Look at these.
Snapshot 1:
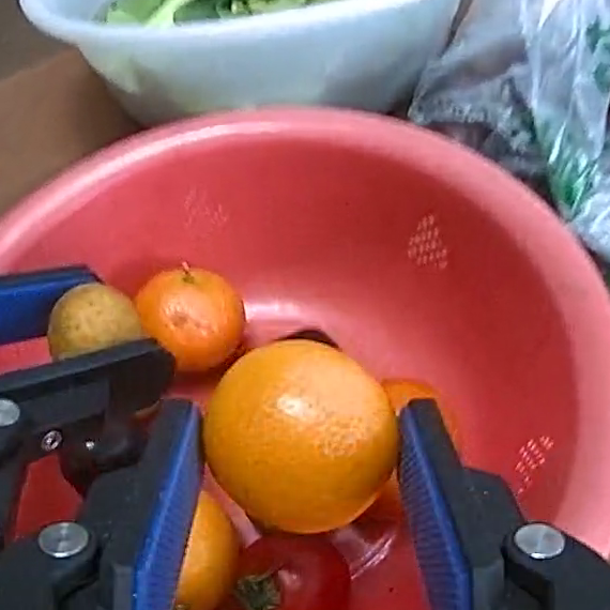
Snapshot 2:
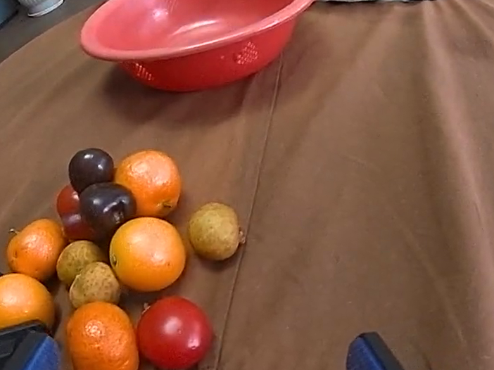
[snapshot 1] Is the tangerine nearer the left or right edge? left
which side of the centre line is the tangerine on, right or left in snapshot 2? left
